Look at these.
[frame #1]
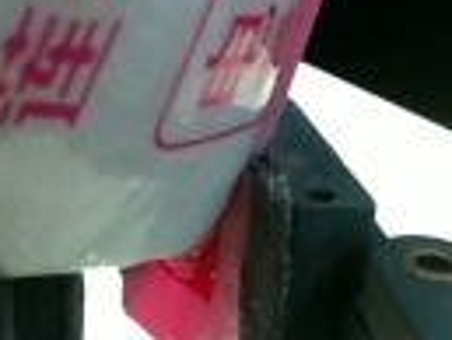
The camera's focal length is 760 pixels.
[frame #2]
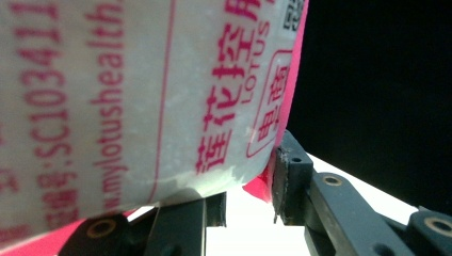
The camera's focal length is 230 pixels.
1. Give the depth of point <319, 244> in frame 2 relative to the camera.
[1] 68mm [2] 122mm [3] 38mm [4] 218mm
1
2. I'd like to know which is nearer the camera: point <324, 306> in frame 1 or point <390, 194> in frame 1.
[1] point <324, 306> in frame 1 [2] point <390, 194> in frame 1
1
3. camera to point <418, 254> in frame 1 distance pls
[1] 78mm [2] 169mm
1
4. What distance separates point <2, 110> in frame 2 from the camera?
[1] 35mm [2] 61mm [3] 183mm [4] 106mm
1
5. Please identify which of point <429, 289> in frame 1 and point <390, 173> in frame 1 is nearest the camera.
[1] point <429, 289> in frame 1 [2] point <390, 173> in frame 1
1
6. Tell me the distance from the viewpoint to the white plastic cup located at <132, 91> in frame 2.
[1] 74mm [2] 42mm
2
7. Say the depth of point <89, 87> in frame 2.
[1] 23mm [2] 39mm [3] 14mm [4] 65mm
2
